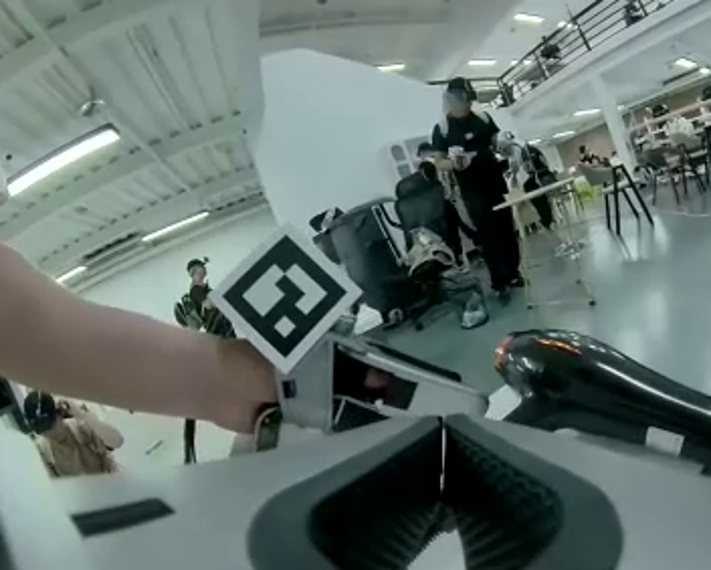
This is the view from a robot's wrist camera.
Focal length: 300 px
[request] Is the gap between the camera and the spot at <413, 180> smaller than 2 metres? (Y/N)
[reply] N
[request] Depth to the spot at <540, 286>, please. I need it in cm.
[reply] 184.5 centimetres
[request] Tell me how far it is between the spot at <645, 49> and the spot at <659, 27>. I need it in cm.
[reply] 45.2 centimetres
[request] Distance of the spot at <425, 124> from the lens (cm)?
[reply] 389.8 centimetres
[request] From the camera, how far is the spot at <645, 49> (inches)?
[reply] 99.2 inches
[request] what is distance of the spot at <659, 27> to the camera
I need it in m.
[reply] 2.118 metres
